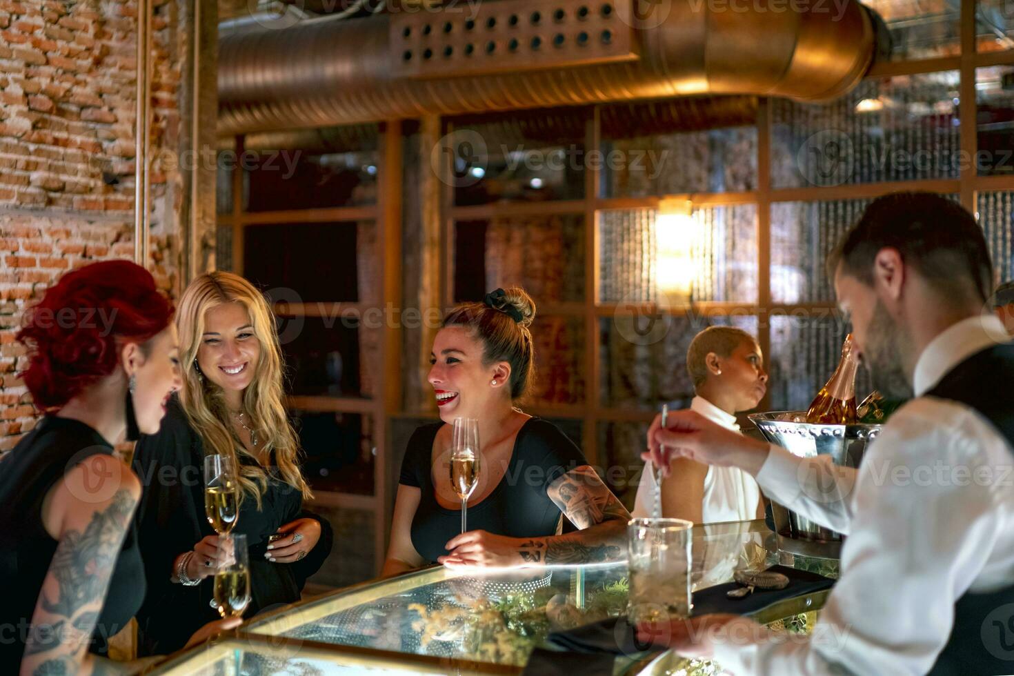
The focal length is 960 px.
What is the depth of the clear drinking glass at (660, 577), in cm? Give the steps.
Opposite edges: (659, 517), (658, 621)
True span ~ 15.0 cm
Span in pixels = sqrt((659 - 658)**2 + (621 - 517)**2) = 104 px
Depth = focal length * true span / span in pixels = 960 * 15.0 / 104 = 138.5 cm
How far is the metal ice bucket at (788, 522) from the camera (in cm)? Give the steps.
Opposite edges: (805, 411), (805, 541)
True span ~ 24.8 cm
Span in pixels = 541 - 411 = 130 px
Depth = focal length * true span / span in pixels = 960 * 24.8 / 130 = 183.1 cm
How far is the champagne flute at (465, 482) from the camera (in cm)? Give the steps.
Opposite edges: (464, 417), (464, 533)
True span ~ 25.9 cm
Span in pixels = 533 - 417 = 116 px
Depth = focal length * true span / span in pixels = 960 * 25.9 / 116 = 214.3 cm
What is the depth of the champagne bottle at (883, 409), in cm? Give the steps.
Opposite edges: (857, 421), (903, 400)
True span ~ 10.4 cm
Span in pixels = sqrt((903 - 857)**2 + (421 - 400)**2) = 51 px
Depth = focal length * true span / span in pixels = 960 * 10.4 / 51 = 195.8 cm
